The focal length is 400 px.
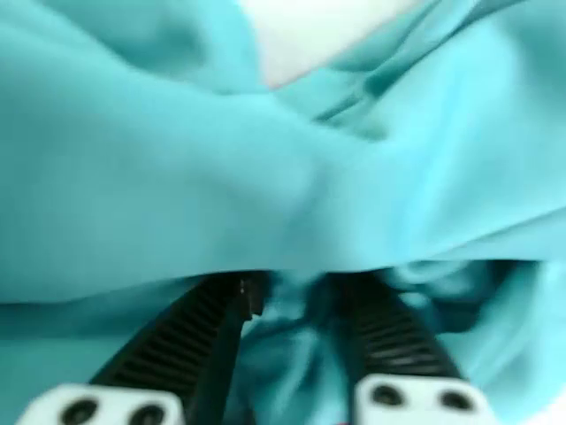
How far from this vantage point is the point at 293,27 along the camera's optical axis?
0.111 metres

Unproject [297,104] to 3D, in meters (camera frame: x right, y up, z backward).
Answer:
(0.004, 0.030, -0.112)

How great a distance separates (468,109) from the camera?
10.5 centimetres

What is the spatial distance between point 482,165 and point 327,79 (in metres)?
0.047

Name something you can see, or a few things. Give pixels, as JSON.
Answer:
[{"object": "teal shirt", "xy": [266, 159]}]

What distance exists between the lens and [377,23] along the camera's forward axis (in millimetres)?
110

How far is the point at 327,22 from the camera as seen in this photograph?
0.110 metres

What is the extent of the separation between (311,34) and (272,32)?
1.1 centimetres

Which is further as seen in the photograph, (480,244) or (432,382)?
(480,244)

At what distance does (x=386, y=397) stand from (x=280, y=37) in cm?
9.3

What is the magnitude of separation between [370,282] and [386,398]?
3.9 cm

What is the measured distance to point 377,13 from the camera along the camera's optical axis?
0.109 metres

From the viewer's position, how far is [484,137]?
4.16 inches

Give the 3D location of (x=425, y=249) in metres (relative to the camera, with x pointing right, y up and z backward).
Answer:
(0.038, -0.010, -0.106)

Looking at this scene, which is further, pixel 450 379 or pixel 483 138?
pixel 483 138

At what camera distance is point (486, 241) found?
106mm

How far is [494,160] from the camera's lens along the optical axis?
0.105 m

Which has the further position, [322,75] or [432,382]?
[322,75]
